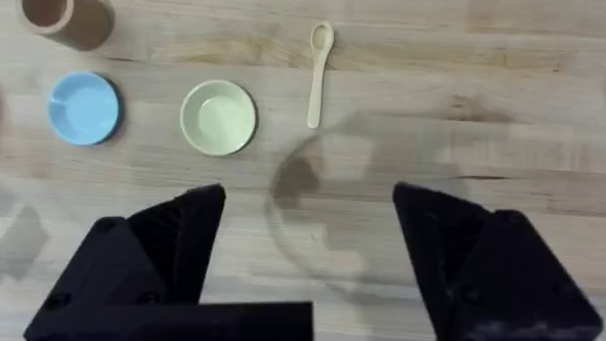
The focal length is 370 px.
- measured distance the surface at (408, 26) to the surface at (203, 15): 21.7 centimetres
- straight-line distance the surface at (371, 220) to the surface at (208, 60): 24.3 centimetres
- the surface at (422, 128) depth (from camera): 39.0 centimetres
- sensor-to-surface at (371, 220) distance: 39.8 centimetres
- camera range to the surface at (208, 60): 40.0 centimetres
